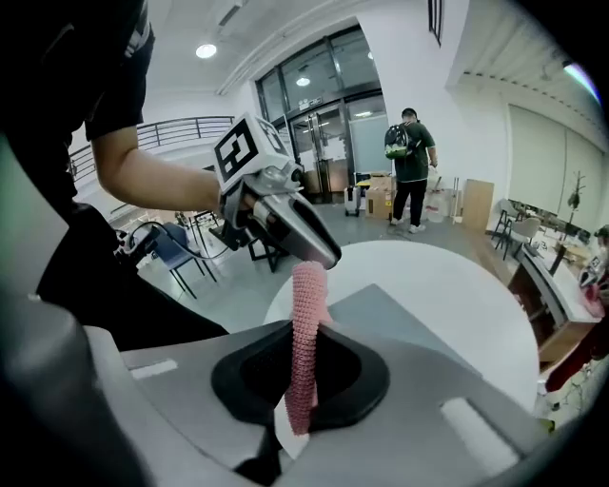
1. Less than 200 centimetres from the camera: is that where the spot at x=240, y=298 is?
yes
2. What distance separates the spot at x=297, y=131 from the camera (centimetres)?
354.7 centimetres
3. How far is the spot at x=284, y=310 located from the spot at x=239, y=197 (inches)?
7.7 inches
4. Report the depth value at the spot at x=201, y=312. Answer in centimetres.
121.6 centimetres
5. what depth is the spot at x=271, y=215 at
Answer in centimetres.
14.7 centimetres
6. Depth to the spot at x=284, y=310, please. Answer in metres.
0.242 metres
